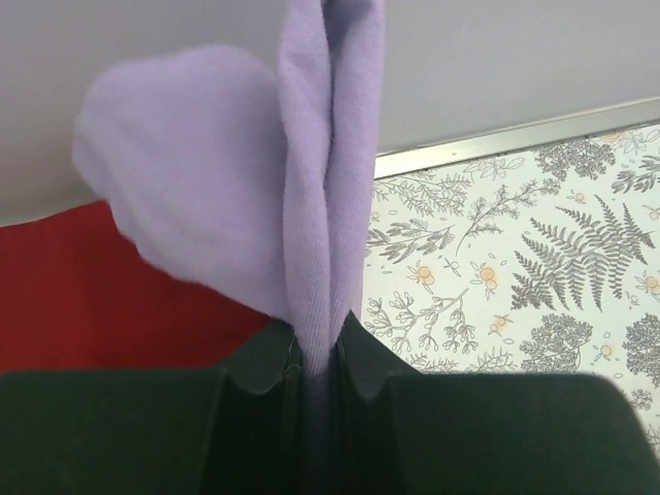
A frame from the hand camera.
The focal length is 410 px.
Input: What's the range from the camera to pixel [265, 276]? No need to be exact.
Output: 5 in.
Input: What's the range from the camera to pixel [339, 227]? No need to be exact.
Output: 4 in.
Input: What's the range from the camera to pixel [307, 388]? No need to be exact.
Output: 4 in.
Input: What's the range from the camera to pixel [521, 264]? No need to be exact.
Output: 14 in.
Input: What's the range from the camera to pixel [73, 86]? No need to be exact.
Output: 8 in.
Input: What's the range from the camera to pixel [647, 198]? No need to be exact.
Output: 15 in.
